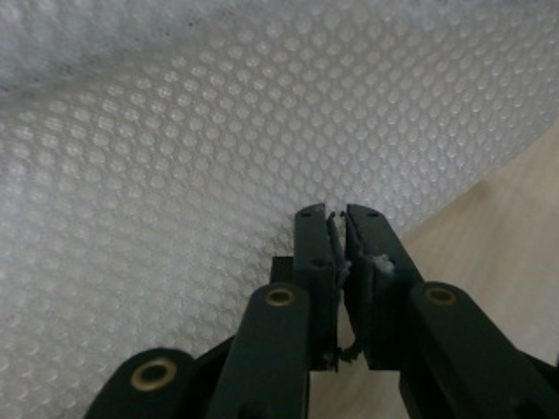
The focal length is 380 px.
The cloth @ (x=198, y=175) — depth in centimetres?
Roughly 9 centimetres
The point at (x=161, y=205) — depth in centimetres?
Roughly 8 centimetres
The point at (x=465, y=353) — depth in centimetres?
Roughly 5 centimetres
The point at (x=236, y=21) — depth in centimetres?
Roughly 8 centimetres
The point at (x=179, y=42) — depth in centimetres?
Roughly 8 centimetres
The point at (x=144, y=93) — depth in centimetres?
Roughly 8 centimetres
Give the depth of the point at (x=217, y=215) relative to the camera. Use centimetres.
Roughly 9 centimetres
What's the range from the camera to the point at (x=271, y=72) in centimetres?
Roughly 9 centimetres
